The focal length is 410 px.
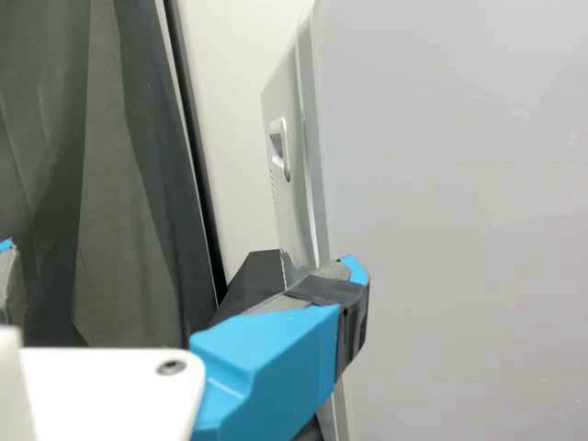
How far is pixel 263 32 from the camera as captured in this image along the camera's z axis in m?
0.639

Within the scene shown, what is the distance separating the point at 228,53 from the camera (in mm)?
649

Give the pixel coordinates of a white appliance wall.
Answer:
[441, 211]

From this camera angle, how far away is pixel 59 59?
1.864 feet

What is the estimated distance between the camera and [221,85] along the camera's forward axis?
65.8cm

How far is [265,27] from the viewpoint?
0.638 m
